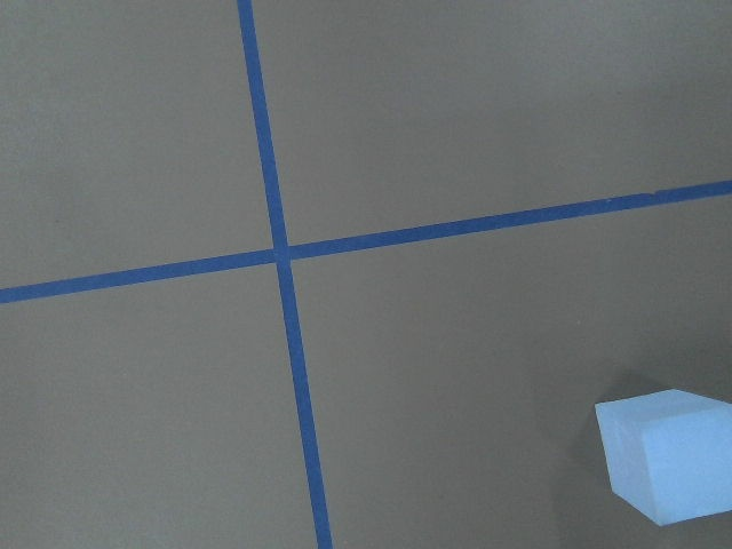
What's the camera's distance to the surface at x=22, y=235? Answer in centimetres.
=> The camera is separated from the surface at x=22, y=235 by 36.1cm.
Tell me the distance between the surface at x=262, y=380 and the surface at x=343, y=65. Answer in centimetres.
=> The surface at x=262, y=380 and the surface at x=343, y=65 are 22.6cm apart.
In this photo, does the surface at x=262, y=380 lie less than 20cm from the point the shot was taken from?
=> No.
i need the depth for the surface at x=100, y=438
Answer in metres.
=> The surface at x=100, y=438 is at a depth of 0.357m.
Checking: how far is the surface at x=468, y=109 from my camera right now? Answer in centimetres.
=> Along the camera's viewing axis, the surface at x=468, y=109 is 37.5cm out.
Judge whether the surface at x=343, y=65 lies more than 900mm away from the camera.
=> No.
